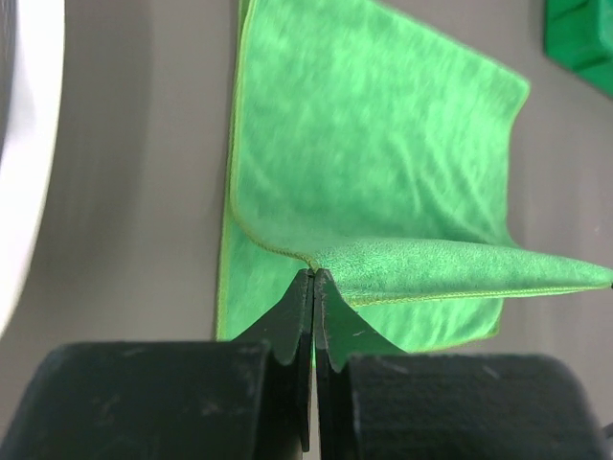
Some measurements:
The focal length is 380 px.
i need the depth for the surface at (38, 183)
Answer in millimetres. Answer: approximately 114 millimeters
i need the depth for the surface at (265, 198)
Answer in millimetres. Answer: approximately 246 millimeters
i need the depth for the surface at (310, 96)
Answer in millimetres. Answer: approximately 265 millimeters
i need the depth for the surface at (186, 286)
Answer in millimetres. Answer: approximately 221 millimeters
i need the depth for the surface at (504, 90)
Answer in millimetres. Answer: approximately 377 millimeters
